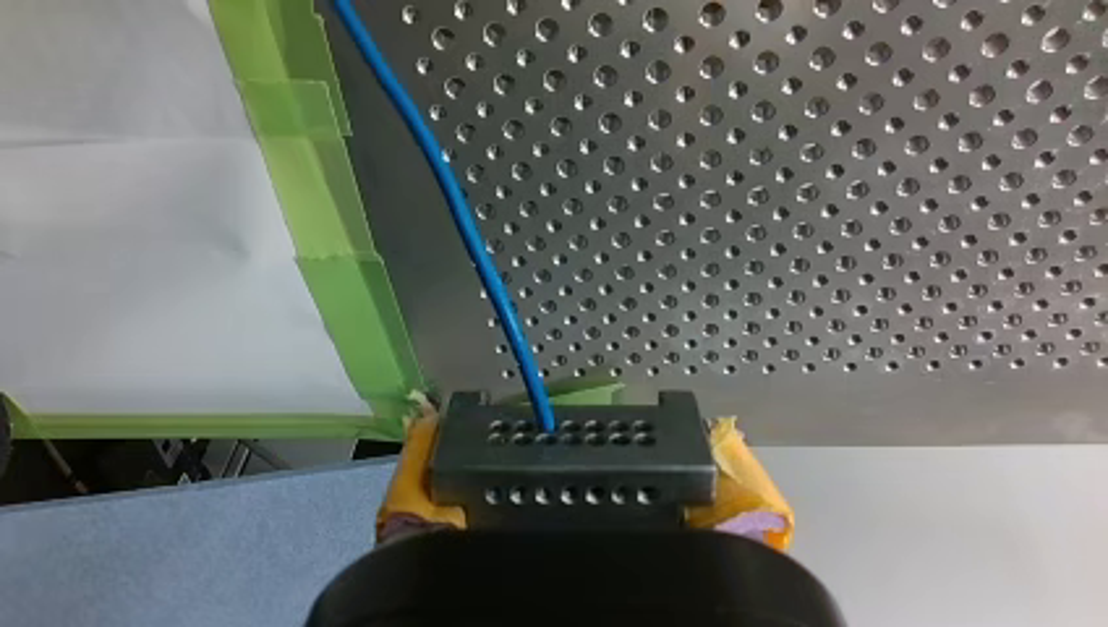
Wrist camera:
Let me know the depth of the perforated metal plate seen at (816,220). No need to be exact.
It's about 34 centimeters away.
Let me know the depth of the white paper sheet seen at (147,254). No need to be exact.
I'd say 40 centimeters.
